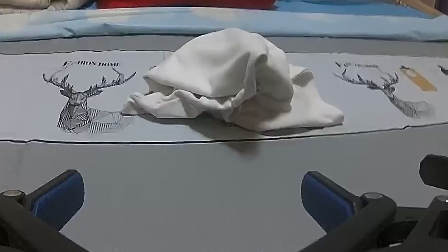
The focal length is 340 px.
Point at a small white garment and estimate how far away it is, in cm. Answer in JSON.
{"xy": [231, 75], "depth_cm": 46.6}
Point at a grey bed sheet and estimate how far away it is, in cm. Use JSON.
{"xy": [214, 203], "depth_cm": 39.4}
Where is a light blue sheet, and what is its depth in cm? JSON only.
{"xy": [339, 18], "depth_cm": 101.3}
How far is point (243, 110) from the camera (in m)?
0.520
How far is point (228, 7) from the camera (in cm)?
106.9
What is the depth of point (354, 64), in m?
0.775
